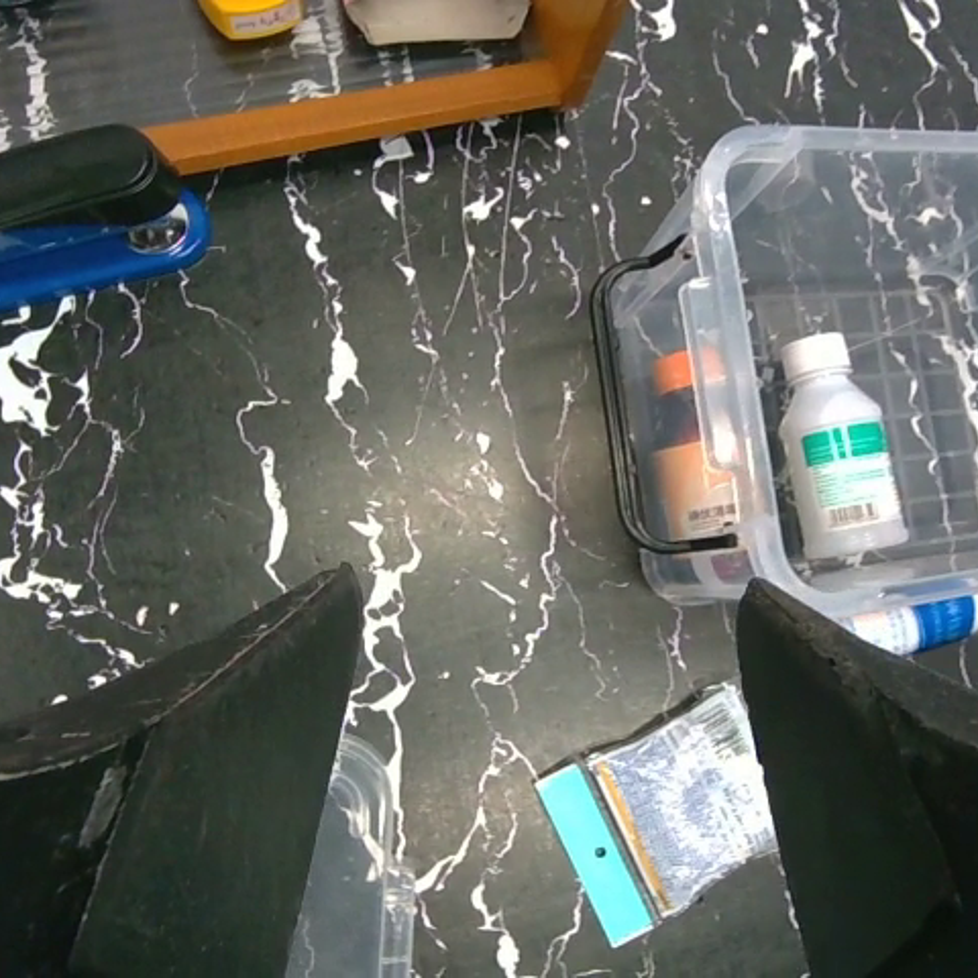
Question: Is the printed plastic packet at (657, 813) positioned on the right or on the left of the white bottle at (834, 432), as seen in the image?
Answer: Left.

Question: vertically in the picture, does the white bottle go down or up to reach the printed plastic packet?
Answer: Down.

